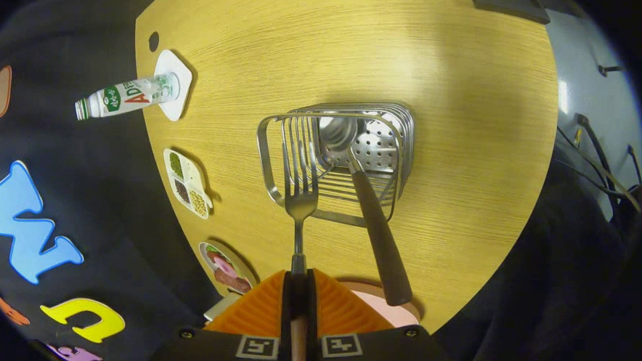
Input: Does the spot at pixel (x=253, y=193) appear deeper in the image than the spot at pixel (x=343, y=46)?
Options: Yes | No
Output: Yes
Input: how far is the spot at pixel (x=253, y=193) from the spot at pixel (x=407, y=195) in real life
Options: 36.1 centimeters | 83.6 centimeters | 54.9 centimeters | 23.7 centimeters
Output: 23.7 centimeters
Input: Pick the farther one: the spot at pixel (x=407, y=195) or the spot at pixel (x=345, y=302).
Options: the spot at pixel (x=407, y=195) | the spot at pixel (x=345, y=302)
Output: the spot at pixel (x=407, y=195)
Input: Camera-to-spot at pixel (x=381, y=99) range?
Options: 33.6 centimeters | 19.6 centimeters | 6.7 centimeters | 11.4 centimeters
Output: 19.6 centimeters
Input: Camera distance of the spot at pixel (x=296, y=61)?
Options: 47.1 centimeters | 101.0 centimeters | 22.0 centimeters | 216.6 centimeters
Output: 22.0 centimeters
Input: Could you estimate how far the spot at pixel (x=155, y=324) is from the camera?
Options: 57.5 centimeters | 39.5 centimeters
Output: 57.5 centimeters
